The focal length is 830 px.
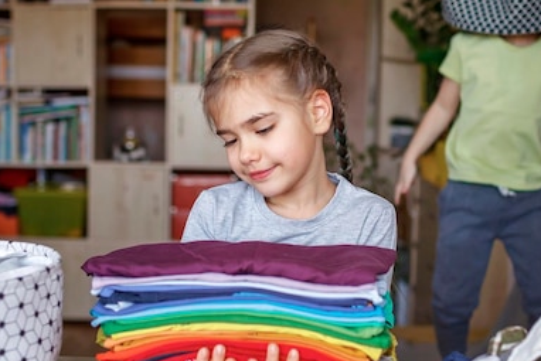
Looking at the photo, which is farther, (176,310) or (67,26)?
(67,26)

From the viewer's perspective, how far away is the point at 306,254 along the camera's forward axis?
101 cm

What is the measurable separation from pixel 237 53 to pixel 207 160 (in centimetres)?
316

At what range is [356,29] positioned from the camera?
17.9 ft

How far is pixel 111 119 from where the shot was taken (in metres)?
5.01

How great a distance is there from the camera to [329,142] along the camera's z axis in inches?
164

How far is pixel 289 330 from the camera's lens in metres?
0.91

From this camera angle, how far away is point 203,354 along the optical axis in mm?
903

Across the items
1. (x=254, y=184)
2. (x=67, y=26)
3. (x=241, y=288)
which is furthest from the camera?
(x=67, y=26)

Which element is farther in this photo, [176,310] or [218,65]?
[218,65]

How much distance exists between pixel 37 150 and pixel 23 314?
3896 mm

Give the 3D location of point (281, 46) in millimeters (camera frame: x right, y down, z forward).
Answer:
(17, -214, 1329)

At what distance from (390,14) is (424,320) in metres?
1.70

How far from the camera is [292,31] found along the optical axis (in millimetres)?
1411

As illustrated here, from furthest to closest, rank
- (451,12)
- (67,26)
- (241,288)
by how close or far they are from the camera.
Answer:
(67,26), (451,12), (241,288)

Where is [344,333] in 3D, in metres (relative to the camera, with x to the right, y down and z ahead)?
(0.08, 0.16, 0.90)

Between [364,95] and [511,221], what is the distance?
317cm

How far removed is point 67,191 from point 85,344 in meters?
0.94

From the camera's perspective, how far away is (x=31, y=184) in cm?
471

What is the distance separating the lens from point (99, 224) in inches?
178

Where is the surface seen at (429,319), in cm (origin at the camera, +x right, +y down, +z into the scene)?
(77, 67, 402)

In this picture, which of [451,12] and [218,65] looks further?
[451,12]

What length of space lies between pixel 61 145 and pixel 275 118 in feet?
11.6
